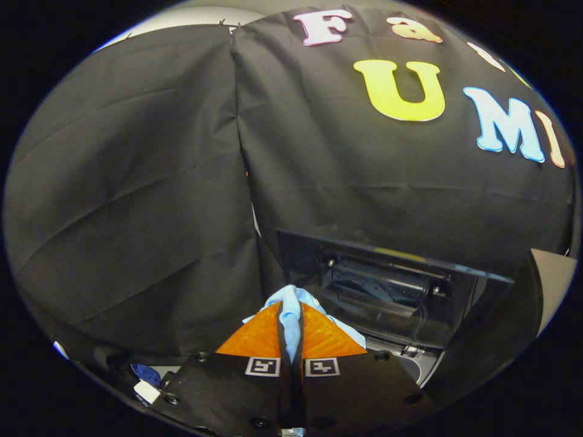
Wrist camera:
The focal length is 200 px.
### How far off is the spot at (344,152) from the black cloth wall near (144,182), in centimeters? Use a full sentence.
In the real scene, the black cloth wall near (144,182) and the spot at (344,152) are separated by 68 centimeters, point to point.

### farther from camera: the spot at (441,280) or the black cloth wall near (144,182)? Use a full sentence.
Looking at the spot at (441,280) and the black cloth wall near (144,182), the one further back is the black cloth wall near (144,182).

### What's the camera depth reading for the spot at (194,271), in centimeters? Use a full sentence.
The camera sees the spot at (194,271) at a depth of 65 centimeters.

